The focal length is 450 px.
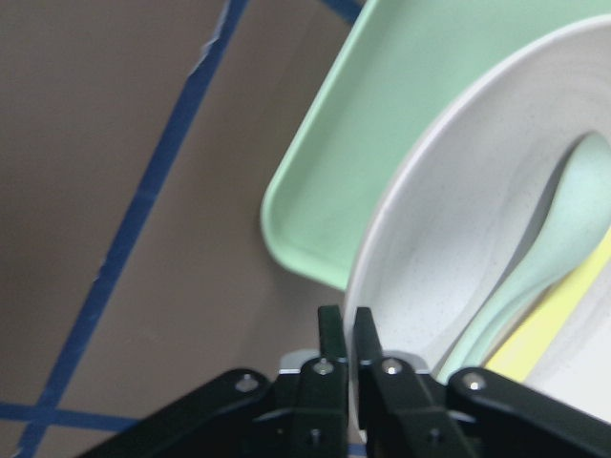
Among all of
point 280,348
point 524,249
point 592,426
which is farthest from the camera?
point 280,348

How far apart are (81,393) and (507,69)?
0.24m

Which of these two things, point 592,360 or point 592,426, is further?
point 592,360

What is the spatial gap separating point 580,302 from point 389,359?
0.12 meters

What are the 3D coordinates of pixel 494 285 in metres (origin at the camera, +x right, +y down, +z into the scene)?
(0.073, 0.024, 0.181)

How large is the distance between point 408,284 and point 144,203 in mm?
126

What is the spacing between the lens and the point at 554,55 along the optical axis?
139 mm

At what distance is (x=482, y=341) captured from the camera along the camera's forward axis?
7.33 inches

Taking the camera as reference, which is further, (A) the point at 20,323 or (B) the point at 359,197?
(B) the point at 359,197

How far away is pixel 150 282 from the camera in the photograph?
222mm

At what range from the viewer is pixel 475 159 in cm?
15.3

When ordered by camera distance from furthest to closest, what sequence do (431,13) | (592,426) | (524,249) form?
(431,13), (524,249), (592,426)

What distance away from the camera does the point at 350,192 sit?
248 mm

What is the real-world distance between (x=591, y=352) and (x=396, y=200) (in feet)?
0.43

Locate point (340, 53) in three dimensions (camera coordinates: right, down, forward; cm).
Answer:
(1.3, -8.5, 21.9)

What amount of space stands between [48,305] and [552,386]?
0.23 meters

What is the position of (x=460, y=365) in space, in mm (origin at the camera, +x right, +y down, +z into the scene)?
(61, 58, 186)

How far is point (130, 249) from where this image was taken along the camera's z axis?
0.698ft

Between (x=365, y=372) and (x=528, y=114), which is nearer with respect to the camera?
(x=365, y=372)

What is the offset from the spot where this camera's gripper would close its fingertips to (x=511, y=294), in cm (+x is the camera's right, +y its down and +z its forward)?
(6.9, -1.1, 2.2)

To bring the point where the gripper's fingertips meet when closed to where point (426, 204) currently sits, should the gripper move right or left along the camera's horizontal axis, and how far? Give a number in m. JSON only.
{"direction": "right", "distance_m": 0.028}

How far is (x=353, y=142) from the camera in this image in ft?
0.78

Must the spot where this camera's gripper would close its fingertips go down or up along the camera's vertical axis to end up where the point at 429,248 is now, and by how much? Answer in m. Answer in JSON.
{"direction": "up", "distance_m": 0.031}

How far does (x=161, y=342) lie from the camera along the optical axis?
236 millimetres

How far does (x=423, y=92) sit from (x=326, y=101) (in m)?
0.06

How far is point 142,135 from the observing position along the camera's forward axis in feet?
0.65

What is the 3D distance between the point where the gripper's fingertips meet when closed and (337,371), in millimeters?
48
